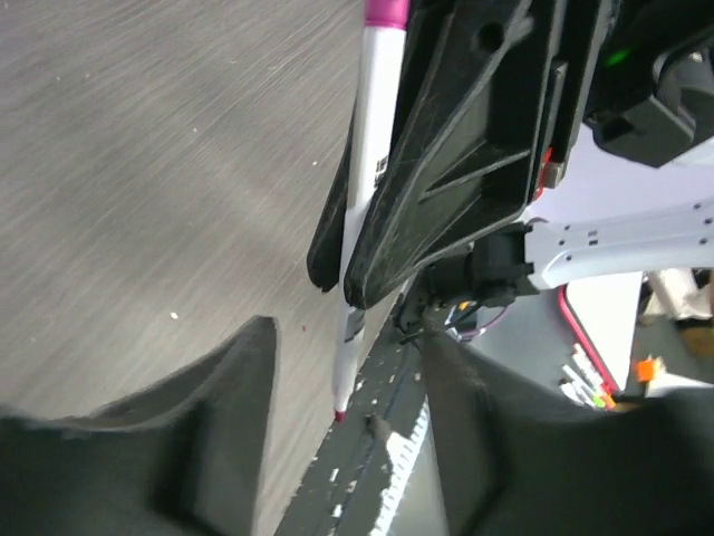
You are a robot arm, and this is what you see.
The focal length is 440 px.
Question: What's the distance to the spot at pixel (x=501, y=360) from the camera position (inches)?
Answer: 26.7 inches.

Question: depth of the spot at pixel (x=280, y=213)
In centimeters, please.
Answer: 45.2 centimeters.

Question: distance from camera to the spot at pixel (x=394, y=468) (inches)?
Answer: 19.2 inches.

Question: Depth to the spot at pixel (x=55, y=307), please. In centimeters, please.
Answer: 30.7 centimeters.

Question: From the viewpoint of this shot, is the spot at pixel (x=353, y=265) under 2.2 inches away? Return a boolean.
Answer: False

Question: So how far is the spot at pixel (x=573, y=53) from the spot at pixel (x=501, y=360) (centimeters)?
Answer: 59.7 centimeters.

